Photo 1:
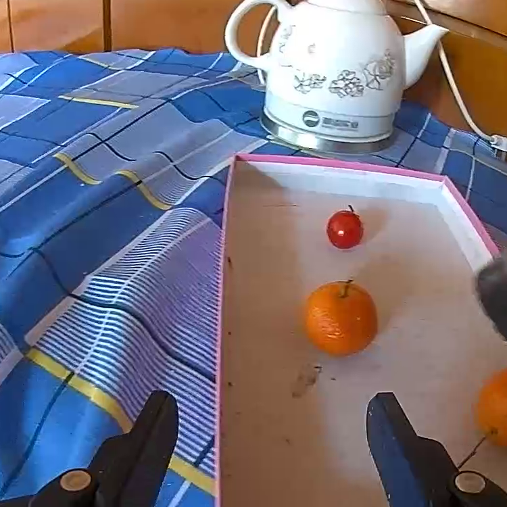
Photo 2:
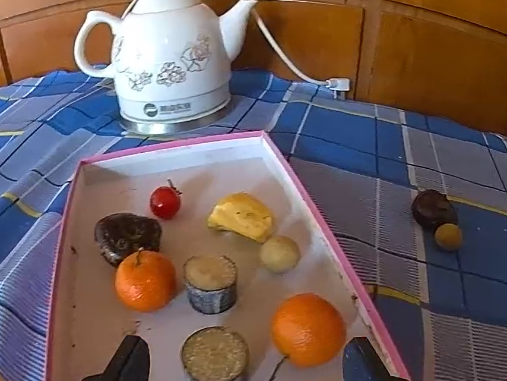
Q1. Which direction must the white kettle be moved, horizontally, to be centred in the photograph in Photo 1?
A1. Left

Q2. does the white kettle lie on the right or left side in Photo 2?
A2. Left

